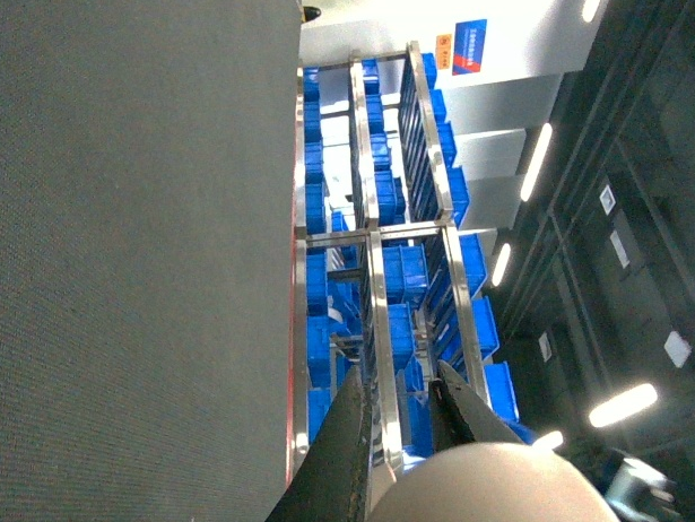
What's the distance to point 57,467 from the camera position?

0.232 m

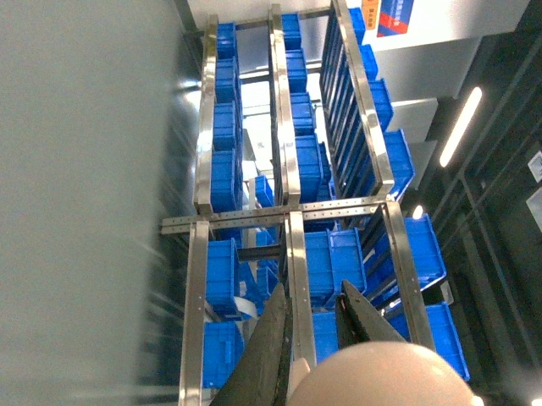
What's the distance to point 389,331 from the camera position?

0.071 m

